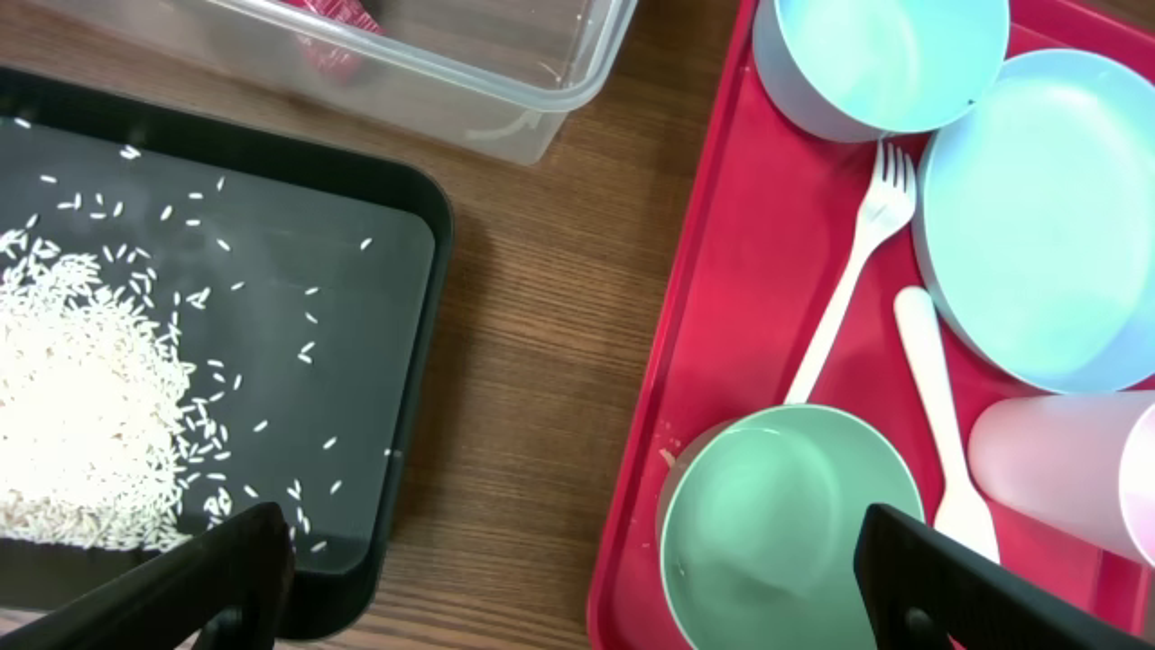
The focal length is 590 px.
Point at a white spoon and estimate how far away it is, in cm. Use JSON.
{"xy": [964, 522], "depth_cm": 29.9}
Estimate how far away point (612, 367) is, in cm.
28.4
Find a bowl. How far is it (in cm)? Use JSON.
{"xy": [879, 65], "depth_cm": 31.0}
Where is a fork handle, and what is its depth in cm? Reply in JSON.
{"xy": [816, 360], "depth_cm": 29.1}
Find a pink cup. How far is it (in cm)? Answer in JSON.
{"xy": [1060, 445], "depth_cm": 25.6}
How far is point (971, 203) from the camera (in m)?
0.315
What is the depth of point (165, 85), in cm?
25.5
